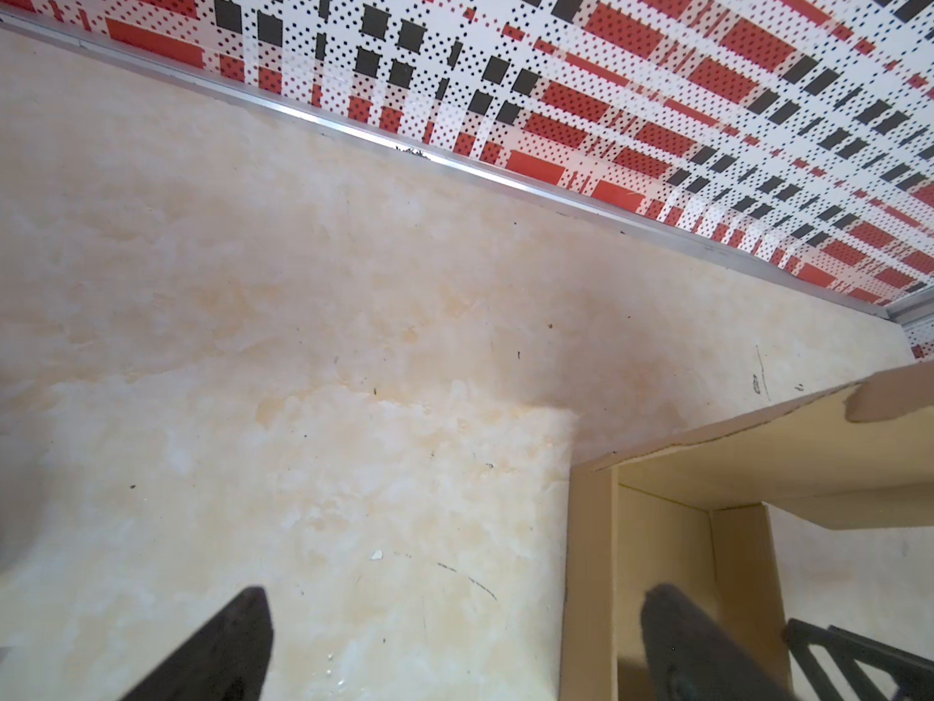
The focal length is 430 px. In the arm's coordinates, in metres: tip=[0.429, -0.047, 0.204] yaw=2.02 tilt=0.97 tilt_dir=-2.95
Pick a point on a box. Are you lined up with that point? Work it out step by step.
Box: pixel (925, 445)
Going straight down, the gripper lands at: (338, 602)
Error right in the image ≈ 0.246 m
Error up in the image ≈ 0.063 m
Image right, in the arm's axes = (cos(yaw), sin(yaw)) = (cos(2.02), sin(2.02)) = (-0.434, 0.901)
Image up, in the arm's axes = (-sin(yaw), cos(yaw)) = (-0.901, -0.434)
Move = error right × image right + error up × image up = 0.246 × (-0.434, 0.901) + 0.063 × (-0.901, -0.434) = (-0.164, 0.194) m
New position = tip + move = (0.429, -0.047) + (-0.164, 0.194) = (0.265, 0.147) m
Distance to move = √((-0.164)² + 0.194²) = 0.254 m
Lined up (within 0.02 m)? 0.254 ≥ 0.02, so no
